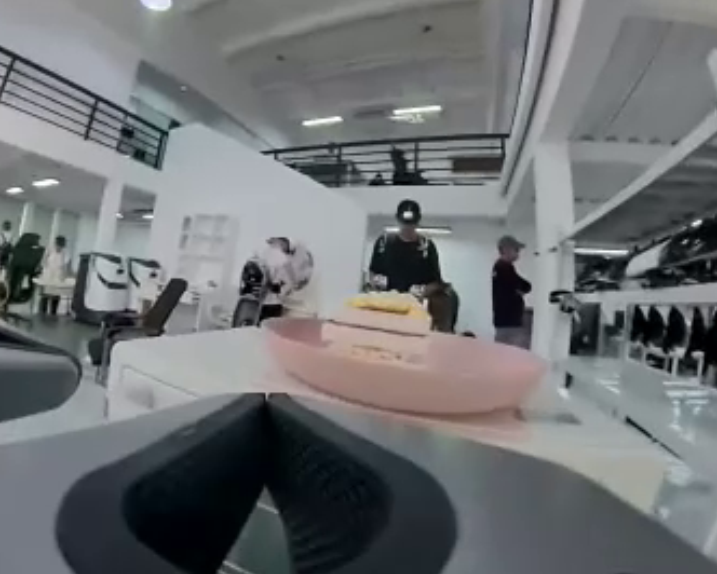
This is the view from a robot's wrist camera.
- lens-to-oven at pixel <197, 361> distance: 0.25 m
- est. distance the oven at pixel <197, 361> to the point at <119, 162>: 5.66 m
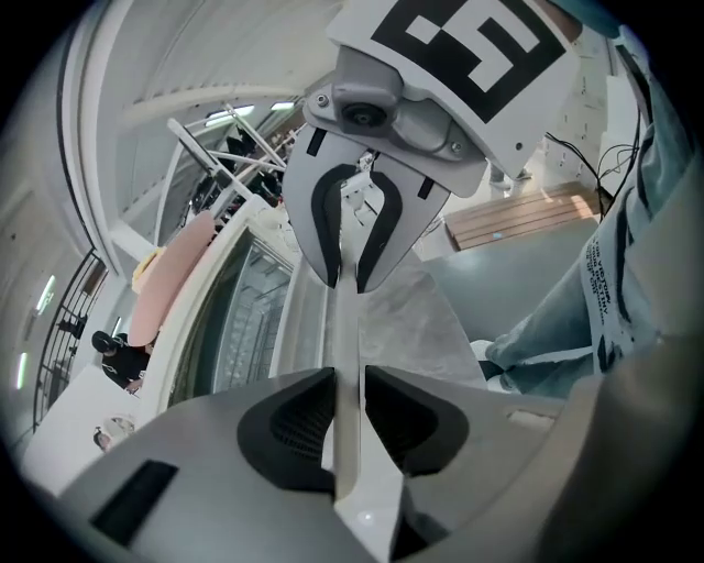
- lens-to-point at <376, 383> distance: 0.09 m
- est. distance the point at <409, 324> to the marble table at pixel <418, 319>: 0.02 m
